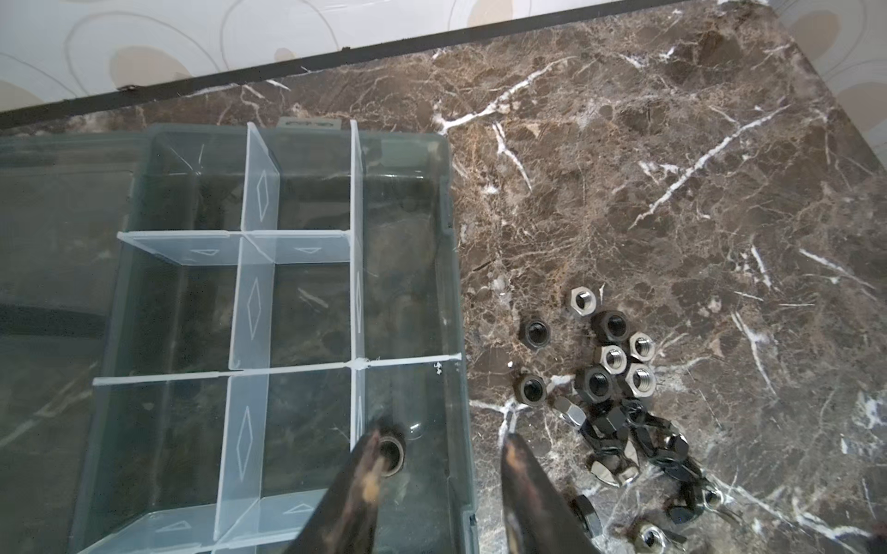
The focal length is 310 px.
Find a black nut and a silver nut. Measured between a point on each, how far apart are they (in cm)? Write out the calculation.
Black nut: at (611, 322), depth ≈ 25.9 cm
Silver nut: at (611, 356), depth ≈ 25.4 cm
Gap in the image plane ≈ 2.6 cm
Depth gap = 25.9 - 25.4 = 0.5 cm
Distance = √(gap in the image plane² + depth gap²) = √(2.6² + 0.5²) = 2.6 cm
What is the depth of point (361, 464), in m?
0.079
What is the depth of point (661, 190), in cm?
30.3
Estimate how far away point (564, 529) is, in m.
0.061
